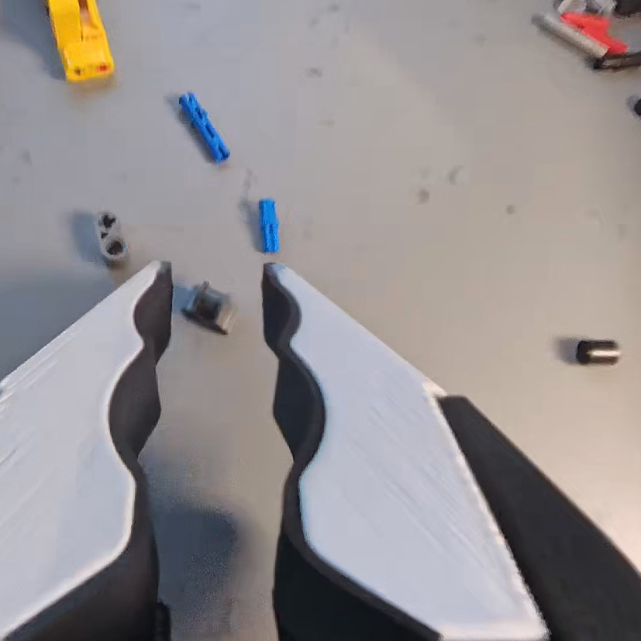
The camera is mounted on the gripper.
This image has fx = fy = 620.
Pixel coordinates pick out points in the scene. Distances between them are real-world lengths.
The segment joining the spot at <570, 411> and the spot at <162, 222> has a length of 128 millimetres.
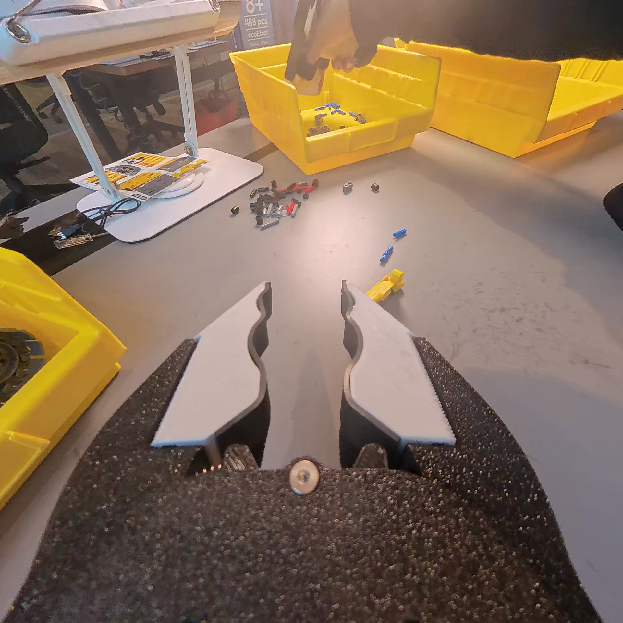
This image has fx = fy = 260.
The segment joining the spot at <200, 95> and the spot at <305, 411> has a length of 2945 millimetres.
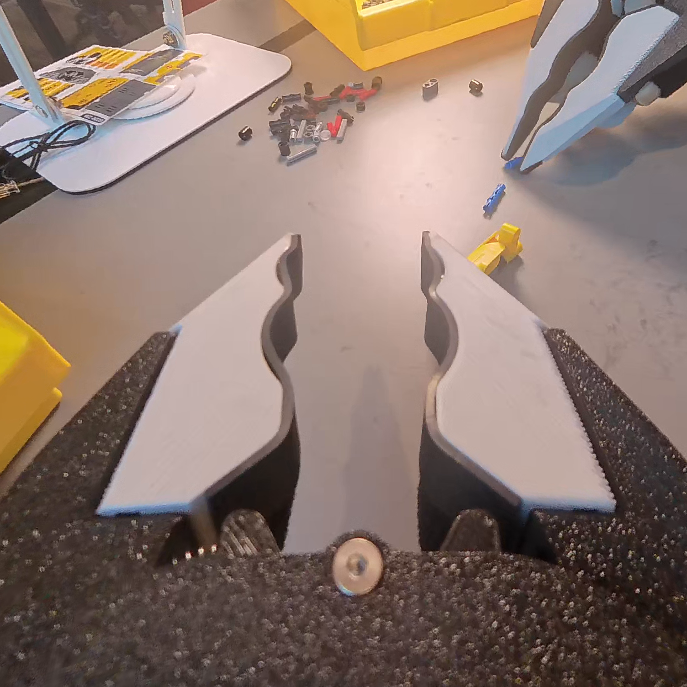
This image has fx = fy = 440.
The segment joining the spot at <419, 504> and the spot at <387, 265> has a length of 123 millimetres.
